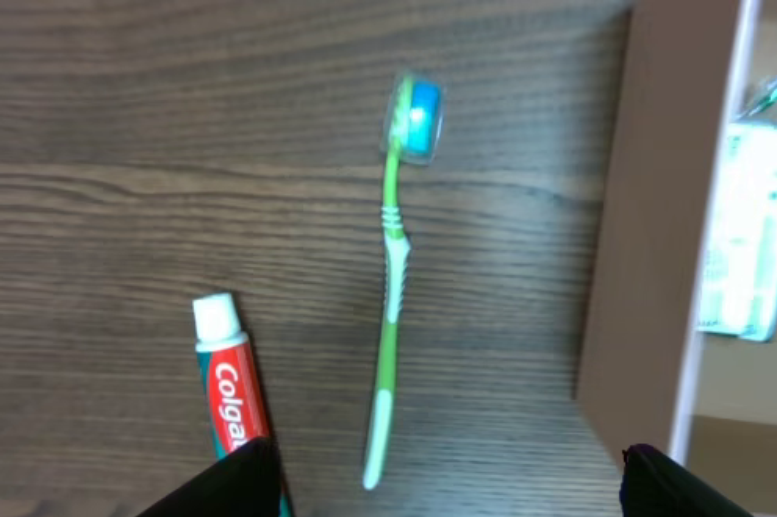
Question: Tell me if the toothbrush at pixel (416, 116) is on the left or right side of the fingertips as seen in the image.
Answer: left

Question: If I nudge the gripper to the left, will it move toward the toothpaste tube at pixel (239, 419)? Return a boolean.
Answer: True

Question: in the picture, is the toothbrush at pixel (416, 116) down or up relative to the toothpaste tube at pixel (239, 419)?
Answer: up

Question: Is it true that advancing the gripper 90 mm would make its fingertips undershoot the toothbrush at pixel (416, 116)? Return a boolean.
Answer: True

